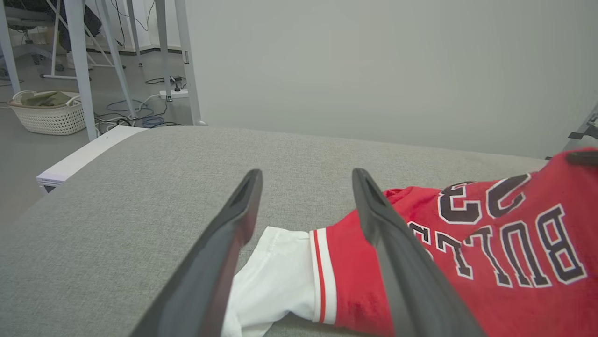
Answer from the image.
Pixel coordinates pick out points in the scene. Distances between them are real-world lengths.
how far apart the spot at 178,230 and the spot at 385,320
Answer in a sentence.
My estimate is 0.219 m.
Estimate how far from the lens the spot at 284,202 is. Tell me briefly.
About 0.296 m from the camera.
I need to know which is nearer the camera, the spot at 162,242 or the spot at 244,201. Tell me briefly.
Should be the spot at 244,201.
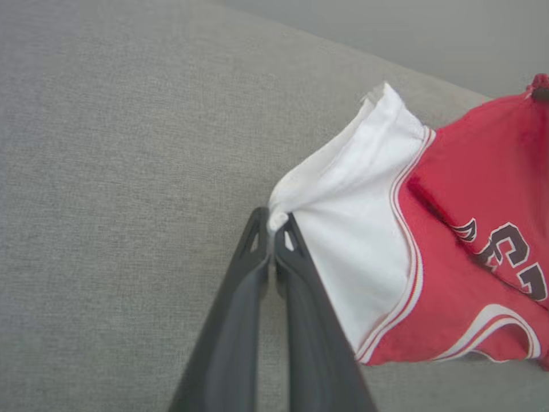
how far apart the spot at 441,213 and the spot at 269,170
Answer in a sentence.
My estimate is 0.173 m.
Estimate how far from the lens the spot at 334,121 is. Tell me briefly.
About 0.309 m from the camera.
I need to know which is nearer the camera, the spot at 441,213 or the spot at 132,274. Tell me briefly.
Should be the spot at 132,274.
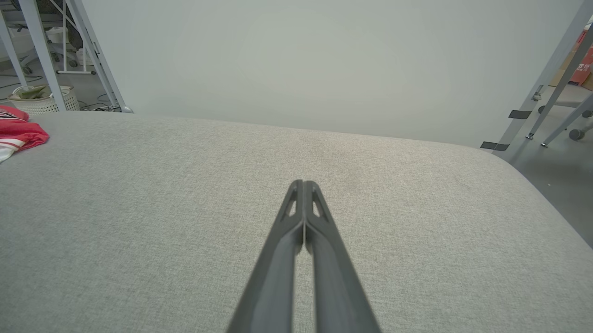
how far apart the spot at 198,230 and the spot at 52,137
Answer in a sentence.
My estimate is 0.398 m.
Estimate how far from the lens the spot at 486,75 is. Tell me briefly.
About 0.496 m from the camera.
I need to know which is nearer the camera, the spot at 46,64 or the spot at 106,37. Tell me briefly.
Should be the spot at 106,37.
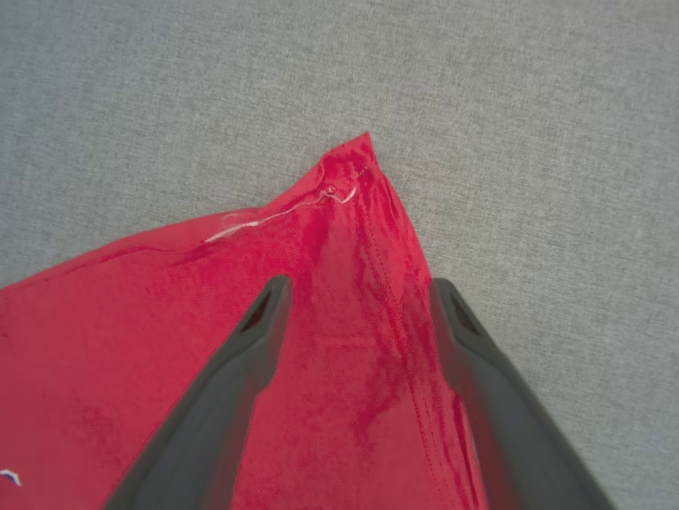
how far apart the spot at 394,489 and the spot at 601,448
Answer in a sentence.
My estimate is 0.104 m.
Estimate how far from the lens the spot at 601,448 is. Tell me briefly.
About 0.164 m from the camera.
